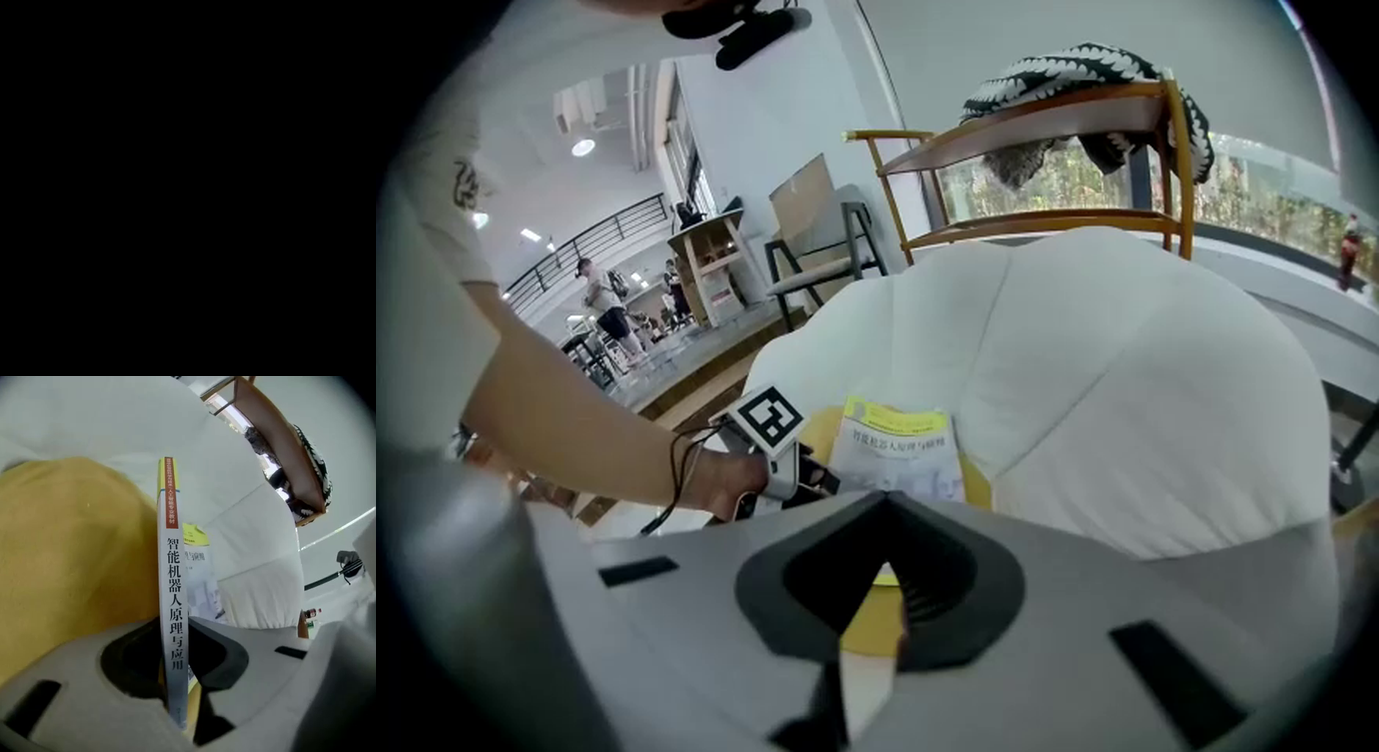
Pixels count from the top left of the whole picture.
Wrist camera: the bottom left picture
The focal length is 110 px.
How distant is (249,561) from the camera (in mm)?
280

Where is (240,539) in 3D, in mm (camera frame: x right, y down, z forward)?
(131, -61, 268)

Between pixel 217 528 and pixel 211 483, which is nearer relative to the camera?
pixel 211 483

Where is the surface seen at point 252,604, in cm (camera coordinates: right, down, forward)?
(17.0, 10.4, 26.4)

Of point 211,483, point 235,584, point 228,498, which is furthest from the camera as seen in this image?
point 235,584

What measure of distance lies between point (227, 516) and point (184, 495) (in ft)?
0.400

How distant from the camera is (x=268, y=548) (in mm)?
286

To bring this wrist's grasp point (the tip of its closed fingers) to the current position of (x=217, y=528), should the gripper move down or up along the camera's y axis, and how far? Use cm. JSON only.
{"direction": "up", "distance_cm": 13.7}

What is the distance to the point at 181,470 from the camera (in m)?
0.163

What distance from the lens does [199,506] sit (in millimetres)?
217

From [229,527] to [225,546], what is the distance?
5.0cm

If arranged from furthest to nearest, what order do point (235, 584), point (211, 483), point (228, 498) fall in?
point (235, 584) > point (228, 498) > point (211, 483)

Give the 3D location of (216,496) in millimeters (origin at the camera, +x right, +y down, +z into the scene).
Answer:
(66, -147, 223)

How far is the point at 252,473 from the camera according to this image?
23.8 centimetres

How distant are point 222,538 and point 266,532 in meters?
0.141

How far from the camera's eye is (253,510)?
26.5 centimetres

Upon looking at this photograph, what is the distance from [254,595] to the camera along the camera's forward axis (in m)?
0.269

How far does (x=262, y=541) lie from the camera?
0.919ft

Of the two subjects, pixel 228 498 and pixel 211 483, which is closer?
pixel 211 483

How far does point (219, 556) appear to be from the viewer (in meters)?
0.263

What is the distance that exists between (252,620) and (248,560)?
0.509ft

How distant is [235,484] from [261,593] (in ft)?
0.921

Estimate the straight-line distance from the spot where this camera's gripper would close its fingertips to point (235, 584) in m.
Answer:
0.212

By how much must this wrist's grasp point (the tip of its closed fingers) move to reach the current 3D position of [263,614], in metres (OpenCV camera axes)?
(0.213, 0.079, 0.148)

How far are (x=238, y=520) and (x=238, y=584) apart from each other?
160 mm
